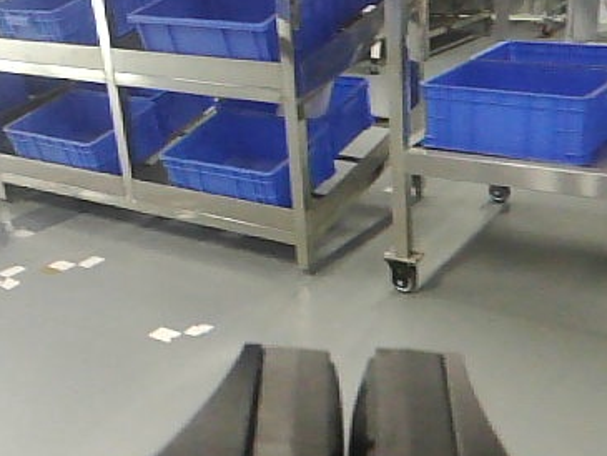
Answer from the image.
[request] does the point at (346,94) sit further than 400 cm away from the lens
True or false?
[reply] False
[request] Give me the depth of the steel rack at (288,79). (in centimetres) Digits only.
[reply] 202.9
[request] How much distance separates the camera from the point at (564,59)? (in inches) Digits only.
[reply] 89.5
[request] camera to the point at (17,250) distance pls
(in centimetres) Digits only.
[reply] 250.5
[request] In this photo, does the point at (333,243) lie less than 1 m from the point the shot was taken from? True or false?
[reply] False
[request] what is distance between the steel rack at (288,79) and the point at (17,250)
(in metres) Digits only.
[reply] 1.045
